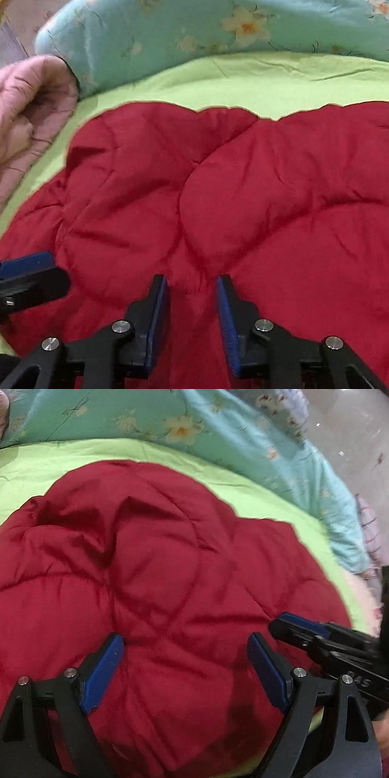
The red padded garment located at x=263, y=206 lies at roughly thirteen centimetres from the camera.
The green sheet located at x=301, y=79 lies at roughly forty-one centimetres from the camera.
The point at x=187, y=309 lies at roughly eleven centimetres from the camera.
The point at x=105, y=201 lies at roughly sixteen centimetres from the camera.
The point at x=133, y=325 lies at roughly seven centimetres from the camera.
